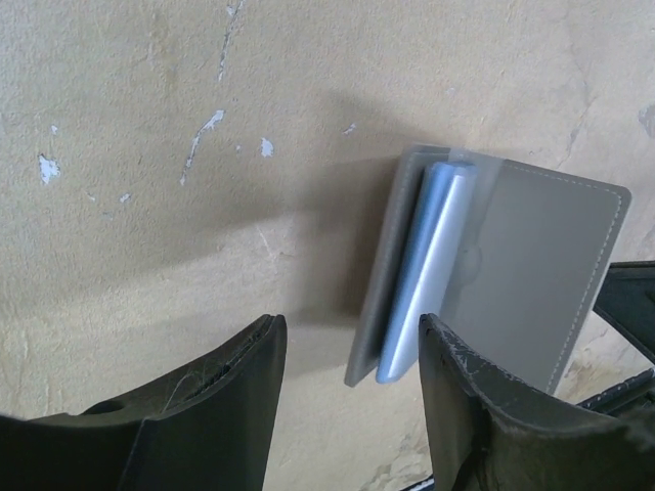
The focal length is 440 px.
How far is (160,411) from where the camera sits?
71 millimetres

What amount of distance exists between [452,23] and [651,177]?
0.220m

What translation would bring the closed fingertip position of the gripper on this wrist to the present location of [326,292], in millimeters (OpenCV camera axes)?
(-8, -4, 62)

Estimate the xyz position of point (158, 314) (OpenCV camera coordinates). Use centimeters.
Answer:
(-6.5, 2.7, 17.8)

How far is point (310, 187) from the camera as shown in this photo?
188mm

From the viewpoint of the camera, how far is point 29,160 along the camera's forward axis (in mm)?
145

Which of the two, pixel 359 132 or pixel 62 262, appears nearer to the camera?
pixel 62 262

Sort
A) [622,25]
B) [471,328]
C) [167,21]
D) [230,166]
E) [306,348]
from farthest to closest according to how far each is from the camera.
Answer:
[622,25], [306,348], [471,328], [230,166], [167,21]

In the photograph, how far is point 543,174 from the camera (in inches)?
6.92

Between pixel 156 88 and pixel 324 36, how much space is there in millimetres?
64

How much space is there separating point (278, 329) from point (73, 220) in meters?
0.081

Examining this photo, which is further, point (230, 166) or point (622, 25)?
point (622, 25)

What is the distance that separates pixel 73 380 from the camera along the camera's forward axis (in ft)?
0.568

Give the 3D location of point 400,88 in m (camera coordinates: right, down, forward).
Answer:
(0.032, -0.069, 0.190)

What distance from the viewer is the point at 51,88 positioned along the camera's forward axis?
0.141 meters

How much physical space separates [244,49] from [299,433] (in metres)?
0.184

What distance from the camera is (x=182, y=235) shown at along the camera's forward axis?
17.2 centimetres

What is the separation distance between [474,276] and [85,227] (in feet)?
0.502

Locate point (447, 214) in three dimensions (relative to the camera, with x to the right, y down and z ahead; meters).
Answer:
(0.046, -0.012, 0.162)

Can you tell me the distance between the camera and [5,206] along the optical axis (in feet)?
0.480

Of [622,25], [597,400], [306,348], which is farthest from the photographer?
[597,400]

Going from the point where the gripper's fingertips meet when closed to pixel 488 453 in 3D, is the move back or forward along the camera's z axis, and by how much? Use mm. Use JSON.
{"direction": "back", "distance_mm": 88}

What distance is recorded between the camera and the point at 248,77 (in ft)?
0.534

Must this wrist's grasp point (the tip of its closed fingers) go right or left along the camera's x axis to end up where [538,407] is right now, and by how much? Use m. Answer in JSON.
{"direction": "right", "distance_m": 0.027}

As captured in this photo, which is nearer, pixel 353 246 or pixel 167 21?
pixel 167 21

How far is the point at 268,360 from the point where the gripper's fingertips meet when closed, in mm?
37

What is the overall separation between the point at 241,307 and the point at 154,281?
1.45 inches
